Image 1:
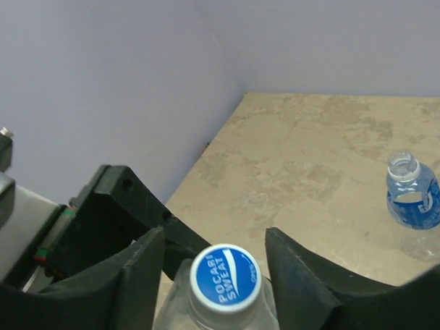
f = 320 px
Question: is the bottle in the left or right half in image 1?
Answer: right

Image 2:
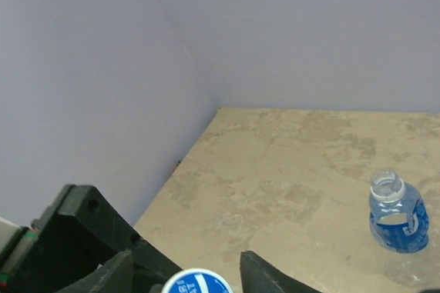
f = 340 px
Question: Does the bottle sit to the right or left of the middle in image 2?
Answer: right

